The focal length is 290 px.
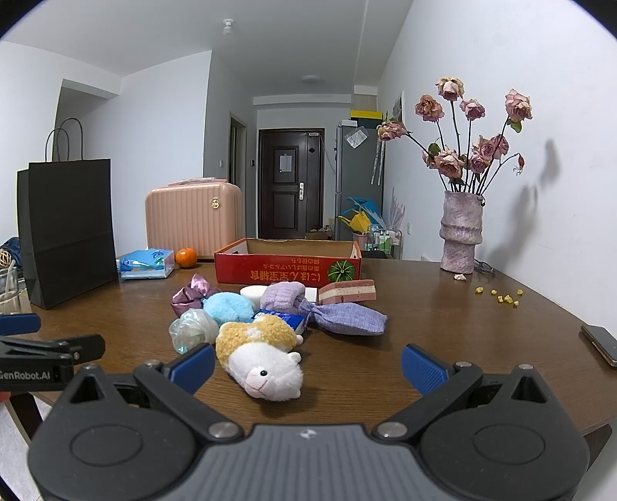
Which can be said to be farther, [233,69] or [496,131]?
[233,69]

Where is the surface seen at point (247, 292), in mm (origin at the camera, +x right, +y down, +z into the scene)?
(-108, 25, 498)

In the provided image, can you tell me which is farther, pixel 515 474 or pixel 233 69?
pixel 233 69

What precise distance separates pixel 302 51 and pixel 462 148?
104.99 inches

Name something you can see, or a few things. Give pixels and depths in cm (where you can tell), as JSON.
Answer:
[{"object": "purple satin pouch", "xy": [189, 295], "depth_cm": 43.2}, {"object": "striped sponge", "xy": [347, 291], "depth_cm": 43.6}, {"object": "phone", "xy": [602, 343]}, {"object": "yellow-white plush toy", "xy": [262, 353], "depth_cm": 27.7}, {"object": "lilac sachet", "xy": [347, 318], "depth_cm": 38.7}, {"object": "red cardboard box", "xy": [287, 266], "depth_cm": 61.4}]

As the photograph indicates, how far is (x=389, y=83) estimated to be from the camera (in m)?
2.484

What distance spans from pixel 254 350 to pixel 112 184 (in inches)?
148.37

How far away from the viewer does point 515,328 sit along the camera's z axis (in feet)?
1.385

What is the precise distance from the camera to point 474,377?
0.249 feet

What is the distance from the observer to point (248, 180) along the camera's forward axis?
4.445 m

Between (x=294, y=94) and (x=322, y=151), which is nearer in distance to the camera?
(x=294, y=94)

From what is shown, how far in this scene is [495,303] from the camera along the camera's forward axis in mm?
544

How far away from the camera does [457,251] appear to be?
75.9 cm

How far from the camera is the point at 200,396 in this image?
273 mm

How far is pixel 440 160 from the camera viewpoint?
0.599 metres

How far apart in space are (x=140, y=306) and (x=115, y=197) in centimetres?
338.5

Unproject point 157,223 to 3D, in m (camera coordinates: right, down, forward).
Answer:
(-0.475, -0.172, 0.801)

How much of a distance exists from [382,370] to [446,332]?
0.544 ft
